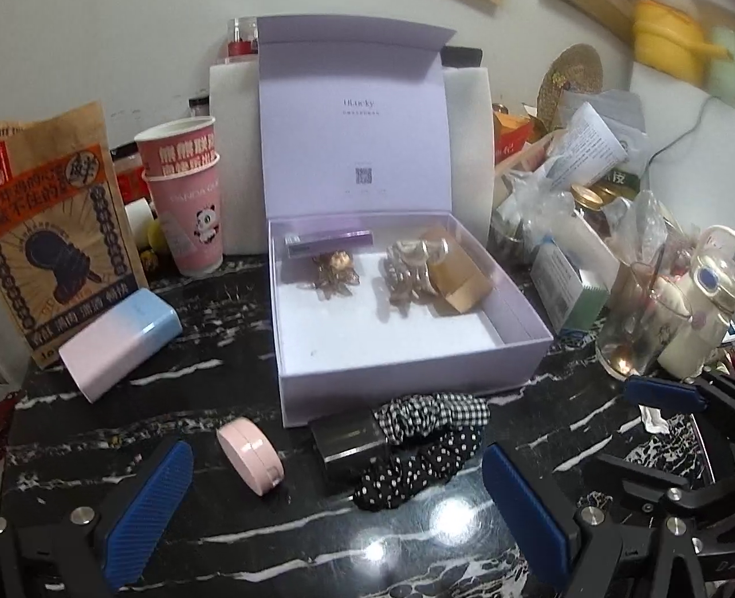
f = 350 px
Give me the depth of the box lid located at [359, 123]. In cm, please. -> 37.4 centimetres
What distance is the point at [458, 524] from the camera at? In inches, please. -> 7.8 inches
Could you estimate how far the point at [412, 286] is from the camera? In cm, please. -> 36.2 centimetres
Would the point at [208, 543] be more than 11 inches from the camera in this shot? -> Nope
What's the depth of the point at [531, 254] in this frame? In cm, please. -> 42.8 centimetres
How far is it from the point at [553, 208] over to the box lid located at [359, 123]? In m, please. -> 0.251 metres
